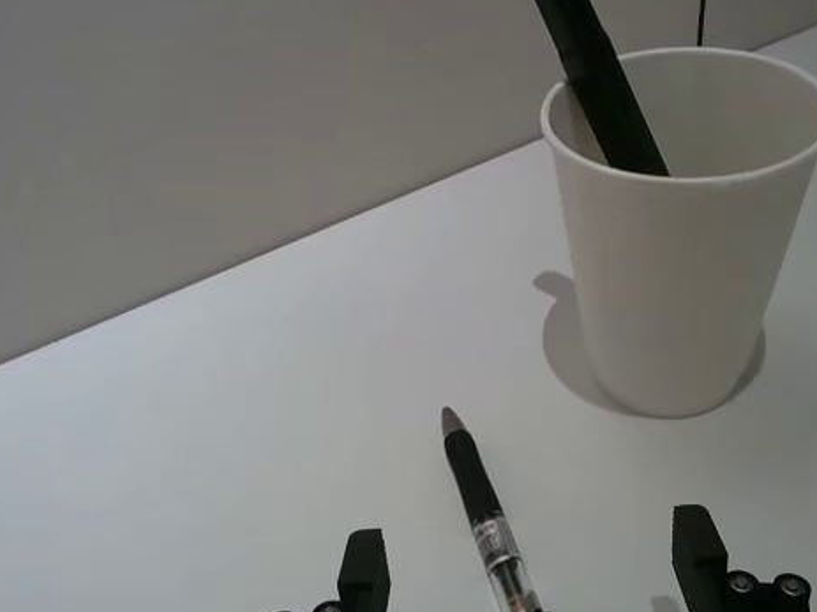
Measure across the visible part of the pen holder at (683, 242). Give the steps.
True span ~ 13.1 cm
Opposite edges: (594, 373), (713, 51)
Apparent span = sqrt((713 - 594)**2 + (373 - 51)**2) = 343 px
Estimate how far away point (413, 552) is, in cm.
25.0
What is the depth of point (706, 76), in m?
0.25
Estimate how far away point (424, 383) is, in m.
0.31
